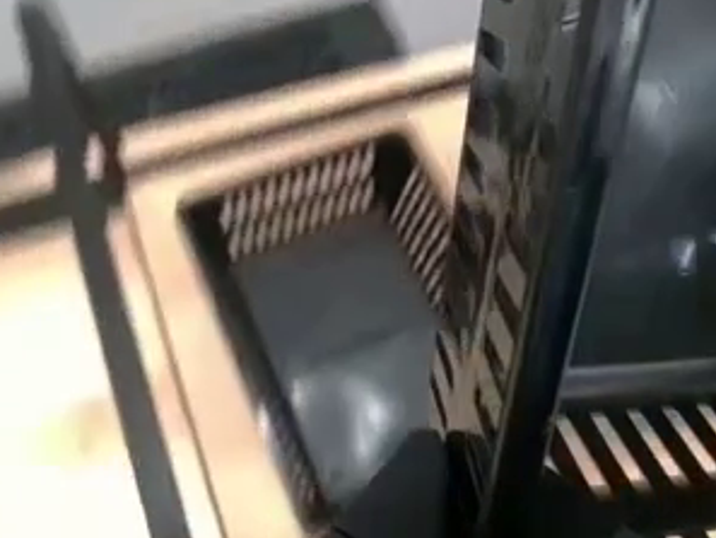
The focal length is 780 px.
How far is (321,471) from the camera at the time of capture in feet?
1.20

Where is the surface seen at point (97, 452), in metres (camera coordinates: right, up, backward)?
(-0.133, -0.094, -0.396)

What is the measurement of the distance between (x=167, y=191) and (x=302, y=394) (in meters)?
0.13

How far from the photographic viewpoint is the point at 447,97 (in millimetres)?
451

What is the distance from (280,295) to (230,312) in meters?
0.03

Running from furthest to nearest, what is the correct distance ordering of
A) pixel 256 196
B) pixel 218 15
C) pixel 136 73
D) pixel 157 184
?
pixel 218 15 > pixel 136 73 > pixel 157 184 > pixel 256 196

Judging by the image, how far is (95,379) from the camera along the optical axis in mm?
410

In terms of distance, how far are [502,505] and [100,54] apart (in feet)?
5.20

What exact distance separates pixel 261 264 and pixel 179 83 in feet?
1.59

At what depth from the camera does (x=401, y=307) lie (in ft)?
1.30

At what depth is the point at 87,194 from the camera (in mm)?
268

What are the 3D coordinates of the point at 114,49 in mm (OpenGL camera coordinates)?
(-463, 414, -1527)

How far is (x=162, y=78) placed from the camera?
816 millimetres

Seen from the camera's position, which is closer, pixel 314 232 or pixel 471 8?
pixel 314 232

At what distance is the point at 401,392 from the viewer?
15.00 inches

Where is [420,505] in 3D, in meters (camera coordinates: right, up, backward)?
(0.006, -0.024, -0.078)

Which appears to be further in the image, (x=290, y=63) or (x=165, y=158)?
(x=290, y=63)

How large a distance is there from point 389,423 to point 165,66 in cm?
56.9

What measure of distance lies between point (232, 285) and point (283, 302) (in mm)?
27

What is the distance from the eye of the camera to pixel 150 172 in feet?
1.37

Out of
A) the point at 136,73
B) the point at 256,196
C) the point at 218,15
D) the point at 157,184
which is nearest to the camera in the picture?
the point at 256,196

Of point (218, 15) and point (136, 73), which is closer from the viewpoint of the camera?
point (136, 73)

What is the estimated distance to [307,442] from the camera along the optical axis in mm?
370
